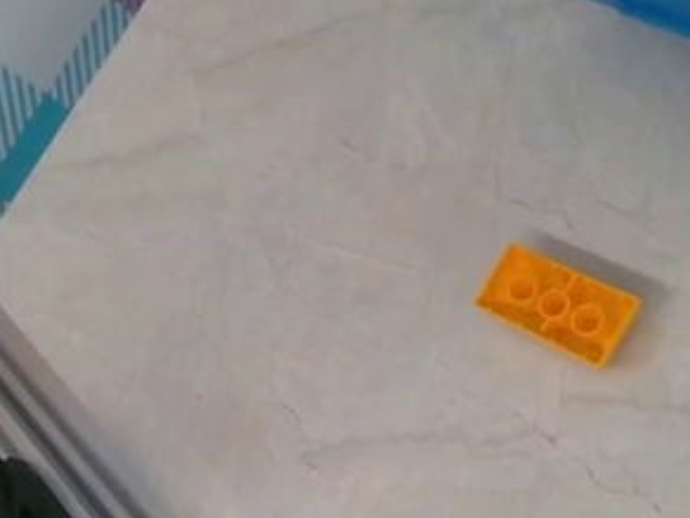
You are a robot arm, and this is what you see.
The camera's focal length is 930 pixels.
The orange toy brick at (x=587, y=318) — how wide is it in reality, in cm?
3.1
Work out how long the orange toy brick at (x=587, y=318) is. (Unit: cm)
6.2
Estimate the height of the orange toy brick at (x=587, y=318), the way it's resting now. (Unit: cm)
2.2
